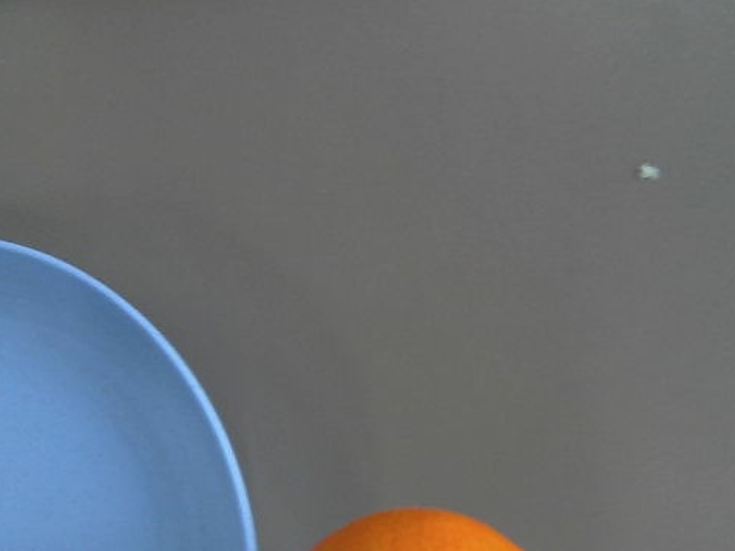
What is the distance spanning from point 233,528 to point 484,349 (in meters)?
0.103

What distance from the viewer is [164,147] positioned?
268 mm

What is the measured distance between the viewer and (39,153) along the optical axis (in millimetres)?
278

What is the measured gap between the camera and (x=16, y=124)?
0.919ft

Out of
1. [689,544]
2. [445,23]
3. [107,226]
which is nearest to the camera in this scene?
[689,544]

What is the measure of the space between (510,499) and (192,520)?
10.9 cm

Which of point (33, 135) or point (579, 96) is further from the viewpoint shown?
point (33, 135)

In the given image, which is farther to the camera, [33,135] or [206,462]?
[33,135]

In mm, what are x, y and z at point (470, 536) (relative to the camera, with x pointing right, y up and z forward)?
(21, -53, 146)

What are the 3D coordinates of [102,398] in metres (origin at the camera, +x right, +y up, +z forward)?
(-0.096, -0.045, 0.258)

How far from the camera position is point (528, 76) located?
0.798 feet

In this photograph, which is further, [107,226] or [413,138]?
[107,226]

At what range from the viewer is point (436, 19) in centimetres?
25.0

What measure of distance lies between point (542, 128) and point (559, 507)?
4.98 inches

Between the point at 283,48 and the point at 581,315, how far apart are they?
142 millimetres

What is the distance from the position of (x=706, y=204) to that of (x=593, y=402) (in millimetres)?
74

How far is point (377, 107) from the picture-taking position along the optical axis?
0.830 ft

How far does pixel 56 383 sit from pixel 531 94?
19.9 cm

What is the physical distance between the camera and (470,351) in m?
0.244

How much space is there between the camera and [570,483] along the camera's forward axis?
236 mm

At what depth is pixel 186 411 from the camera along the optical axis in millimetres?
243

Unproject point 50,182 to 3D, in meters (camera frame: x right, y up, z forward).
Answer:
(-0.123, 0.036, 0.276)

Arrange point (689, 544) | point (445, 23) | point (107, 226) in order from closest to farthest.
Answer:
point (689, 544), point (445, 23), point (107, 226)
